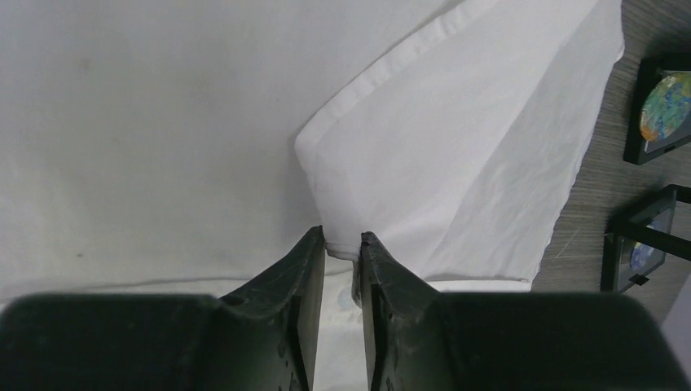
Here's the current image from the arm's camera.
Depth check: is the spot at column 308, row 178 in front of the spot at column 203, row 50 from the camera's point of view? -> No.
Tell me: the spot at column 654, row 151 or the spot at column 452, row 285, which is nearer the camera? Answer in a sentence. -> For the spot at column 654, row 151 versus the spot at column 452, row 285, closer to the camera is the spot at column 452, row 285.
Distance of the spot at column 502, row 108 from the lens? I need it in cm. Answer in a sentence. -> From the lens, the spot at column 502, row 108 is about 18.1 cm away.
What is the true 3D distance from the spot at column 308, row 178 to the spot at column 502, row 108? I need it in cm. Answer in a sentence. -> In the real scene, the spot at column 308, row 178 and the spot at column 502, row 108 are separated by 10.8 cm, point to point.
Estimate the distance from the camera to the spot at column 172, row 92. I need it in cm. Answer in a sentence. -> The camera is separated from the spot at column 172, row 92 by 11.7 cm.
